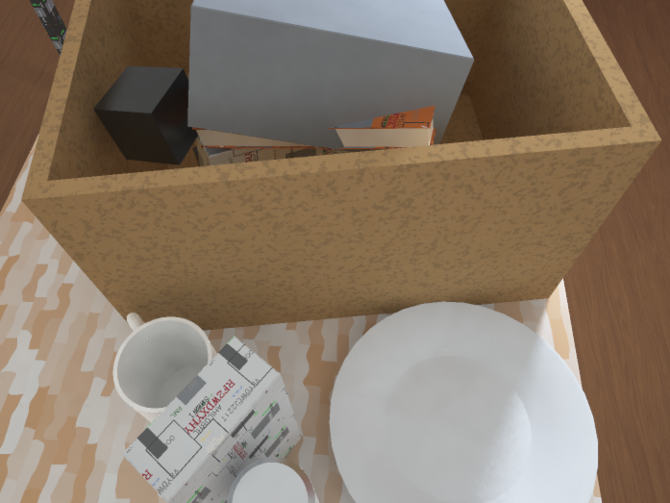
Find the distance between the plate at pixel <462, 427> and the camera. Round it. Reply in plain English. The plate at pixel <462, 427> sits about 18 in away.
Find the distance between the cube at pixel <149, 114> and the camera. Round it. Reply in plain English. The cube at pixel <149, 114> sits about 15 in away.
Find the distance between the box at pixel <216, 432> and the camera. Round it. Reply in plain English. The box at pixel <216, 432> sits about 12 in away.
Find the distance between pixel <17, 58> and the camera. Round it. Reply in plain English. Pixel <17, 58> sits about 85 in away.
